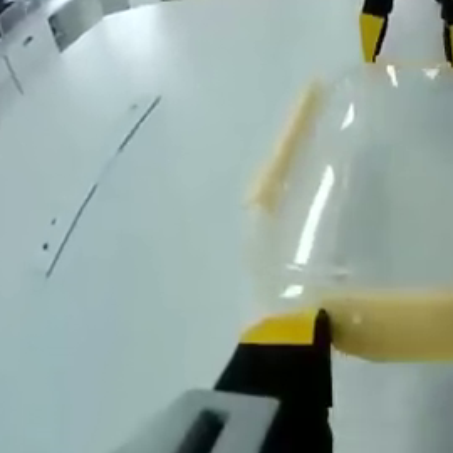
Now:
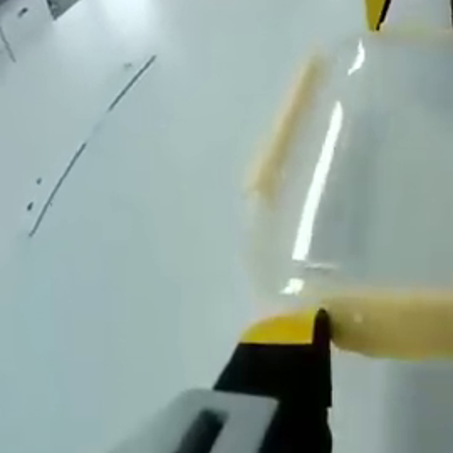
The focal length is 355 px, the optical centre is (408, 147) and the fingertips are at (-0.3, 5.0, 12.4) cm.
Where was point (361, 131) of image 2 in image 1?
[361, 158]
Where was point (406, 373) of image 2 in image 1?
[408, 384]
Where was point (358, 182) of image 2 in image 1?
[359, 202]
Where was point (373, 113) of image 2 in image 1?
[372, 141]
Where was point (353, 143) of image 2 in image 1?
[353, 169]
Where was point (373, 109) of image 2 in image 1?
[372, 138]
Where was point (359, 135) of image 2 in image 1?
[360, 161]
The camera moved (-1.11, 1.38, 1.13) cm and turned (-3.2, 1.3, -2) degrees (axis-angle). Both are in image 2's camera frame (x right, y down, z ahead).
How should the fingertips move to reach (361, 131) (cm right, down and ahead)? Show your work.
Match in image 1: (361, 158)
Lens distortion: small
With the camera's turn undone = (361, 158) rotated by (3.2, -1.3, 2) degrees = (353, 136)
Disparity in x = 353 - 361 = -8 px, too small to triangulate
Depth ≈ 27.2 cm
Right of the camera = (x - centre x) × depth / focal length = (361 - 408) × 27.2 / 355 = -3.6 cm
Down from the camera = (y - centre y) × depth / focal length = (131 - 147) × 27.2 / 355 = -1.2 cm
From the fingertips = (right, down, depth) - fingertips = (-3.6, -1.2, 27.2) - (-0.3, 5.0, 12.4) = (-3.3, -6.2, 14.8) cm
Between the fingers? no
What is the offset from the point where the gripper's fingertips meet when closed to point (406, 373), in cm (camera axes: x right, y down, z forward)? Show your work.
Match in image 1: (408, 384)
Lens distortion: too large to triangulate
Depth ≈ 16.3 cm
Right of the camera ≈ -0.1 cm
Down from the camera ≈ 12.2 cm
From the fingertips = (right, down, depth) - fingertips = (-0.1, 12.2, 16.3) - (-0.3, 5.0, 12.4) = (0.2, 7.2, 3.9) cm
Between the fingers? no
